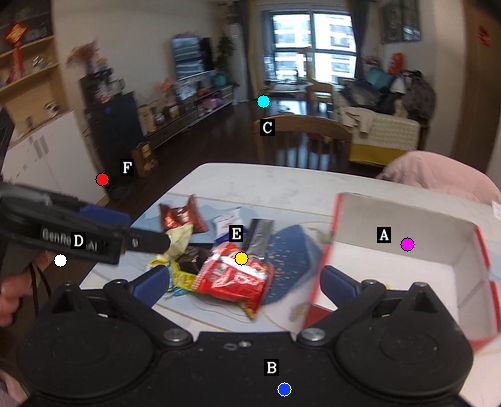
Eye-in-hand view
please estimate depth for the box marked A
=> 13.5 inches
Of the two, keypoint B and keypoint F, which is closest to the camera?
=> keypoint B
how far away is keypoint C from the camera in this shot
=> 172.8 inches
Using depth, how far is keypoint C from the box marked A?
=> 184.5 inches
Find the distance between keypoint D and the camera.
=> 56.0 inches
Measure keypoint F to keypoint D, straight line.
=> 37.0 inches
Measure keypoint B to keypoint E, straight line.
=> 12.5 inches
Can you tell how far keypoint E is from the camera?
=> 14.0 inches
